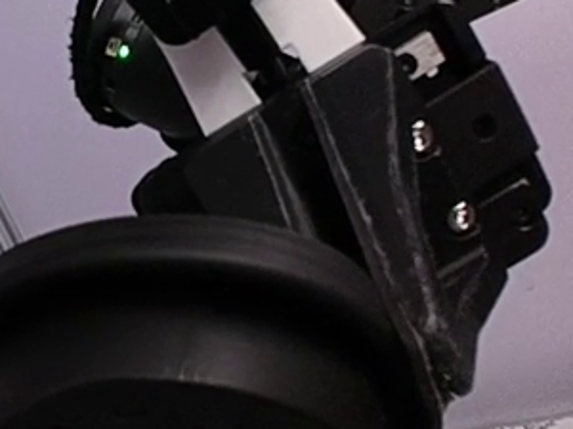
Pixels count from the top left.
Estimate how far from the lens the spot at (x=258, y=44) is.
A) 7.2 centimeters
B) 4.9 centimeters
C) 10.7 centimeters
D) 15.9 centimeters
D)

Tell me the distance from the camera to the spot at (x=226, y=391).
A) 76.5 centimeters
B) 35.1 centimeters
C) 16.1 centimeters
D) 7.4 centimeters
D)

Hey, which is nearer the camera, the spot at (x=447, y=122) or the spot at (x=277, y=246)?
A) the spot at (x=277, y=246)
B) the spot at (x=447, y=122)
A)

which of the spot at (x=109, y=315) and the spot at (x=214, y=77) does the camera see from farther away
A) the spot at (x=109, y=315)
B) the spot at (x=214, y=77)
B)

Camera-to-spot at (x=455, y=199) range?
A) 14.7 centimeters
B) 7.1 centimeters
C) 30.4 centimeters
A)

